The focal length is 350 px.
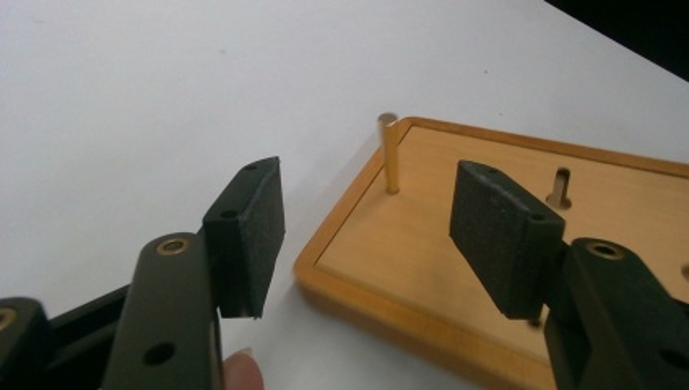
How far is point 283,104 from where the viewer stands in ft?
0.696

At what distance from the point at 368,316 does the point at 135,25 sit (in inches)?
8.83

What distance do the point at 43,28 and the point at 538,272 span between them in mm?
272

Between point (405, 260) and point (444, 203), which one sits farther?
point (444, 203)

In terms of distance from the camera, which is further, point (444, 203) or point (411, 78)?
point (411, 78)

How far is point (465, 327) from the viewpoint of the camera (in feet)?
0.411

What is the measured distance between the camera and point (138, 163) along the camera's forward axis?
16.8 centimetres

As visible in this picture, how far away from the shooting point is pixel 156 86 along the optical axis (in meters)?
0.196

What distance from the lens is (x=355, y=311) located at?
14.1 centimetres

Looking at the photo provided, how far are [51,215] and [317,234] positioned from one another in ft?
0.364

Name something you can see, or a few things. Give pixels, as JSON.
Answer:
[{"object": "peg", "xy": [389, 155]}]

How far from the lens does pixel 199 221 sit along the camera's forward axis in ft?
0.521

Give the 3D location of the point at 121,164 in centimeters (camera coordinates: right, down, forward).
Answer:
(-10.5, -1.4, 16.5)

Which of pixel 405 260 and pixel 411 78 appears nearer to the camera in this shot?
pixel 405 260

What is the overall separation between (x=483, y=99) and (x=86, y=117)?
252 millimetres

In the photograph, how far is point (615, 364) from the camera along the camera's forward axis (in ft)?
0.167

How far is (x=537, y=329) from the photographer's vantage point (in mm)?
119

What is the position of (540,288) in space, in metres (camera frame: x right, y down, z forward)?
(0.045, 0.022, 0.081)
